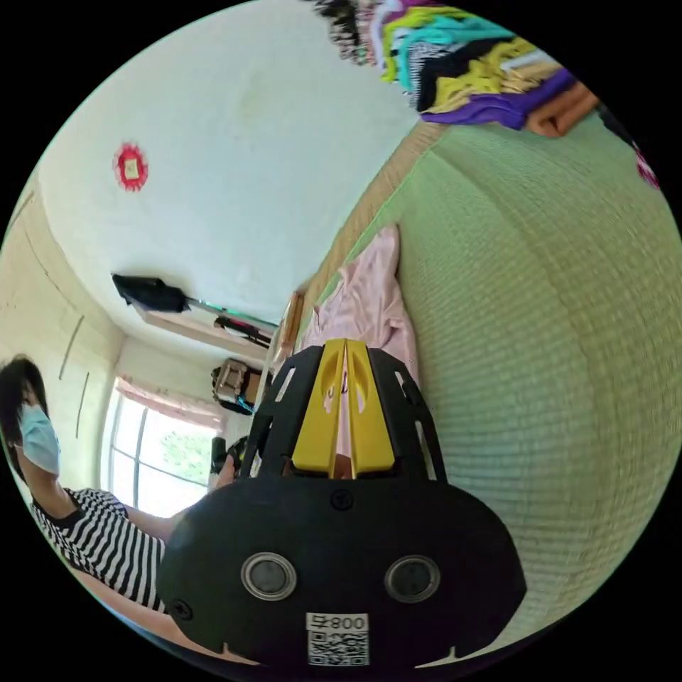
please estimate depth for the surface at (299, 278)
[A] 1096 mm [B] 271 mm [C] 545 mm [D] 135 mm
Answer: [A]
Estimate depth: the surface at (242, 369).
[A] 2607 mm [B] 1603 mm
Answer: [A]
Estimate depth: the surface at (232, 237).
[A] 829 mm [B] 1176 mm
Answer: [A]
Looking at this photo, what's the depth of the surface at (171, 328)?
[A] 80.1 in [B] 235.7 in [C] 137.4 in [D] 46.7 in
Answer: [A]
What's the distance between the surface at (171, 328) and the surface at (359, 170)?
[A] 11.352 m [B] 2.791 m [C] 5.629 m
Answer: [B]
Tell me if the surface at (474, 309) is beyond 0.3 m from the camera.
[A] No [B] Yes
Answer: [A]
